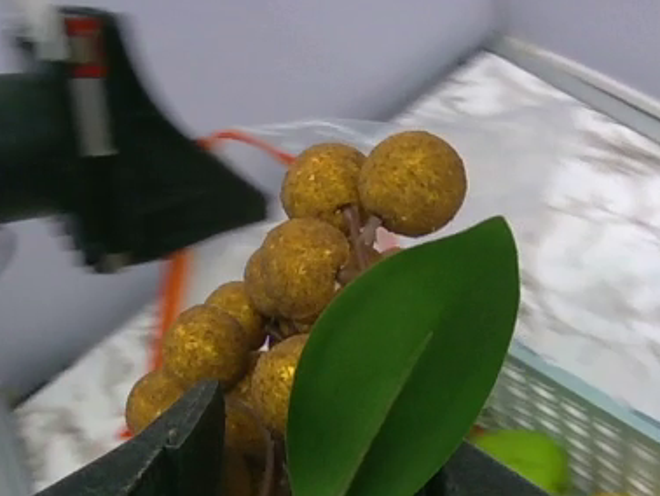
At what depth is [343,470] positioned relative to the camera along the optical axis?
0.095 metres

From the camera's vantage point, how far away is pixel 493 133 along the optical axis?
2.494 ft

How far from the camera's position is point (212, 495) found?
0.120 meters

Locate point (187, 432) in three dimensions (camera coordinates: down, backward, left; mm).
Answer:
(29, -107, 23)

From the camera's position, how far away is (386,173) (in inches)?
5.51

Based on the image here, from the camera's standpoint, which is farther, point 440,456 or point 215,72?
point 215,72

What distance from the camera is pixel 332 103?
2.658 ft

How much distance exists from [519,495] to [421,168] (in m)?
0.074

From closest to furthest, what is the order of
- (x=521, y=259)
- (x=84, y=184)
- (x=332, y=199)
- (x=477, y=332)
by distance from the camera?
1. (x=477, y=332)
2. (x=332, y=199)
3. (x=84, y=184)
4. (x=521, y=259)

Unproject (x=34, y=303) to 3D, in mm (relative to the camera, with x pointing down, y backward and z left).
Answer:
(62, -761, 329)

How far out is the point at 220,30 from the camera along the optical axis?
27.42 inches

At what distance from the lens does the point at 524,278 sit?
63.3 cm

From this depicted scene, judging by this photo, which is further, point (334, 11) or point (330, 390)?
point (334, 11)

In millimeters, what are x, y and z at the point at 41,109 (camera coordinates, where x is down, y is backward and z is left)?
(-50, -255, 105)

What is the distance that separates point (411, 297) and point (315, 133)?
74.5 cm

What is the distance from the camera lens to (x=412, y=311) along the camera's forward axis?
0.302ft

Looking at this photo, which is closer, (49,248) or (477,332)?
(477,332)

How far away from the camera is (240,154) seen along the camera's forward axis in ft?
2.578

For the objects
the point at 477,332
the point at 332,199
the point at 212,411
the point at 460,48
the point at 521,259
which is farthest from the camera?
the point at 460,48

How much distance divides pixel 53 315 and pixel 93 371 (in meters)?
0.082

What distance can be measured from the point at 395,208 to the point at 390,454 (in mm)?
59

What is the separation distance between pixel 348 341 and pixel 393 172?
5.2 cm

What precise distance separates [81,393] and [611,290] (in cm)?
55.8
